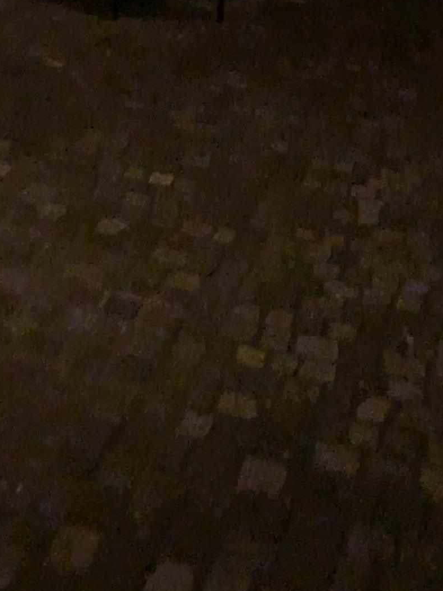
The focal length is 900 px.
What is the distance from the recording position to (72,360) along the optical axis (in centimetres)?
216

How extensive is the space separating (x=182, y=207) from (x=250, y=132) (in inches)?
28.1

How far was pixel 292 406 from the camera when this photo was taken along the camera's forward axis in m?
2.08

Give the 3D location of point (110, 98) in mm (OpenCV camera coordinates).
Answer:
(-447, -796, 3584)

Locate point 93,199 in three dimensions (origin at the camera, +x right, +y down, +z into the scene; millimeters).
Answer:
(-407, -306, 2854)

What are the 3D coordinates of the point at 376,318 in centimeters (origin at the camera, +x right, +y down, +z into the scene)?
(42, 6, 242)

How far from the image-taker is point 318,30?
4651mm

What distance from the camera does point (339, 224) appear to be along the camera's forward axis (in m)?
2.88

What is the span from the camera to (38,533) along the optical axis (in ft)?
5.57

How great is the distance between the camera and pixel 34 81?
11.9 ft

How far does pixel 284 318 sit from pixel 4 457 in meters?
0.85

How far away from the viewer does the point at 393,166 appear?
3.32 metres

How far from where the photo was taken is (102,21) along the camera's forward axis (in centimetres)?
442

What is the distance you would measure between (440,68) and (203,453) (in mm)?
3095

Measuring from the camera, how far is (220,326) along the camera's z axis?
92.3 inches
